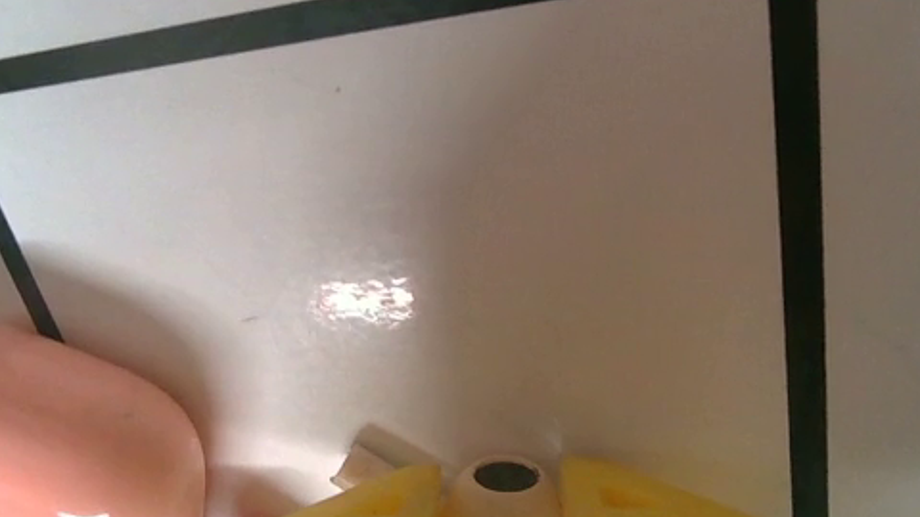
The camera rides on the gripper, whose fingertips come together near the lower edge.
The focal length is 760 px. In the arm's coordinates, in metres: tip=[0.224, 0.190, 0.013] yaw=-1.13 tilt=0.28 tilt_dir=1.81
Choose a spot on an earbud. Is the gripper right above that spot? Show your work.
Earbud: pixel (503, 508)
Where the gripper would land: (499, 503)
Gap right in the image: about 0.003 m
Gap up in the image: about 0.006 m
Image right, in the arm's axes = (cos(yaw), sin(yaw)) = (cos(-1.13), sin(-1.13)) = (0.427, -0.904)
Image up, in the arm's axes = (-sin(yaw), cos(yaw)) = (0.904, 0.427)
Move = gap right * image right + gap up * image up = 0.003 * (0.427, -0.904) + 0.006 * (0.904, 0.427) = (0.007, 0.000) m
Goal = tip + move = (0.224, 0.190) + (0.007, 0.000) = (0.231, 0.190) m
Distance to move = sqrt(0.007^2 + 0.000^2) = 0.007 m
Lined up (within 0.02 m)? 0.007 < 0.02, so yes
